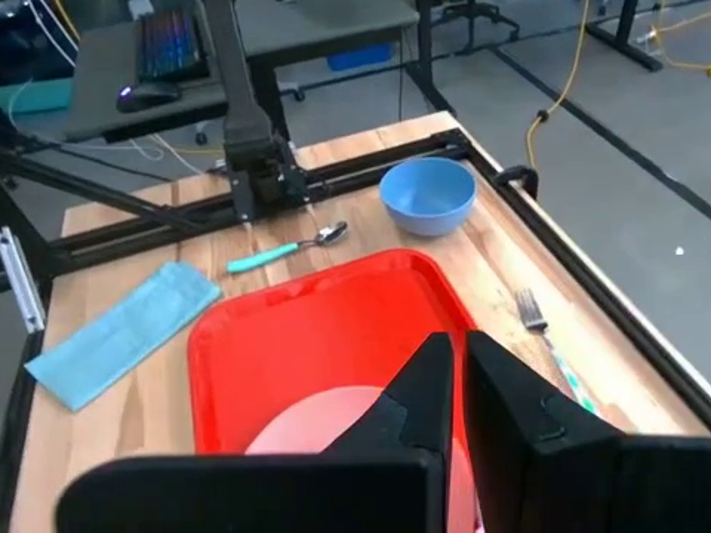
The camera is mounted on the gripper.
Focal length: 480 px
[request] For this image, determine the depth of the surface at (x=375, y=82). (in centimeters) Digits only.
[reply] 317.1
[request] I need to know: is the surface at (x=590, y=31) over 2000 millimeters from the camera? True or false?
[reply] True
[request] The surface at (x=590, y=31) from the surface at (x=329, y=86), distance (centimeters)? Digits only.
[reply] 196.1
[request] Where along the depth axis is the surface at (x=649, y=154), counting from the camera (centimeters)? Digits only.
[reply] 224.8
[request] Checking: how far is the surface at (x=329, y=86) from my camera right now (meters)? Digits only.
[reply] 3.218
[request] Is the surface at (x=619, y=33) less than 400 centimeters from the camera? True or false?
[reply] True
